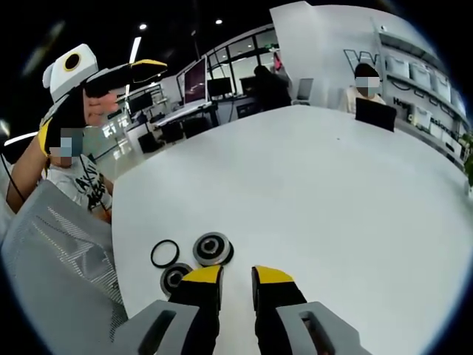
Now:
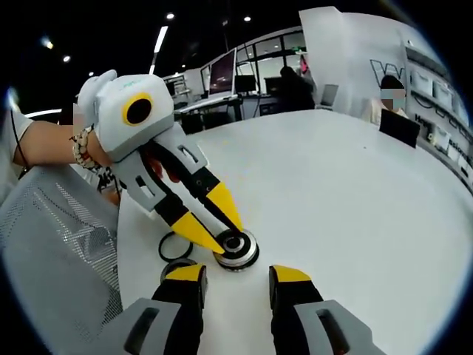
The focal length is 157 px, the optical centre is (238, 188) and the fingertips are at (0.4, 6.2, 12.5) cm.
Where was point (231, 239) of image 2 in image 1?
[208, 242]
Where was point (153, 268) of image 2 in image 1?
[151, 276]
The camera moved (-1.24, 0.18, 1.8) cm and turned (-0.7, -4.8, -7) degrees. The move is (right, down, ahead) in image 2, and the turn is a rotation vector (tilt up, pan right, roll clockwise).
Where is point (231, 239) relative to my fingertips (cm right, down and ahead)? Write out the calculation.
In image 1: (208, 242)
Lens distortion: too large to triangulate
Depth: about 14.1 cm
Right of the camera: about -0.6 cm
Down from the camera: about 4.8 cm
From the fingertips = (right, down, depth) - fingertips = (-0.6, 4.8, 14.1) - (0.4, 6.2, 12.5) = (-1.0, -1.4, 1.6) cm
Between the fingers? no
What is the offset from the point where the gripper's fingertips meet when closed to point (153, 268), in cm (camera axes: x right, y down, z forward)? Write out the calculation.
In image 1: (151, 276)
Lens distortion: too large to triangulate
Depth: about 13.7 cm
Right of the camera: about -9.3 cm
Down from the camera: about 8.8 cm
From the fingertips = (right, down, depth) - fingertips = (-9.3, 8.8, 13.7) - (0.4, 6.2, 12.5) = (-9.7, 2.6, 1.2) cm
Between the fingers? no
